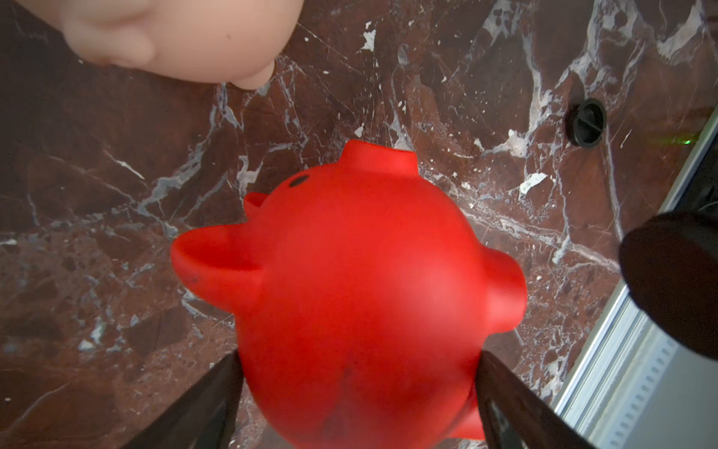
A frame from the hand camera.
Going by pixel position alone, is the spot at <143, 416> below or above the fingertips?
The spot at <143, 416> appears below the fingertips in the image.
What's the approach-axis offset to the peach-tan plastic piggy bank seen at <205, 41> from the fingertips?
2.9 centimetres forward.
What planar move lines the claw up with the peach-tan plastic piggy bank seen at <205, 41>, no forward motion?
Slide 4.6 centimetres to the left and 10.0 centimetres up.
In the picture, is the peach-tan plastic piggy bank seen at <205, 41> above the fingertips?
Yes.
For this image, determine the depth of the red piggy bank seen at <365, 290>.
Close to 6.7 centimetres.
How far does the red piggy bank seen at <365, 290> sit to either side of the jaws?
For the red piggy bank seen at <365, 290>: 0.2 centimetres to the right.
